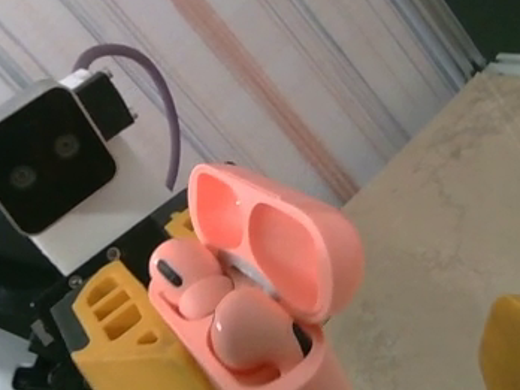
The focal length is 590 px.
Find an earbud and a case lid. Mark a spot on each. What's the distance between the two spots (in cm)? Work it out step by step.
Earbud: at (253, 335), depth ≈ 10.5 cm
Case lid: at (302, 245), depth ≈ 10.6 cm
Difference across the image ≈ 1.8 cm
Depth difference = 10.6 - 10.5 = 0.1 cm
Distance = sqrt(difference across the image^2 + depth difference^2) = sqrt(1.8^2 + 0.1^2) = 1.8 cm
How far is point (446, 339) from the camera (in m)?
0.502
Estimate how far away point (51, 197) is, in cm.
20.1
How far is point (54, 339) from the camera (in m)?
0.196
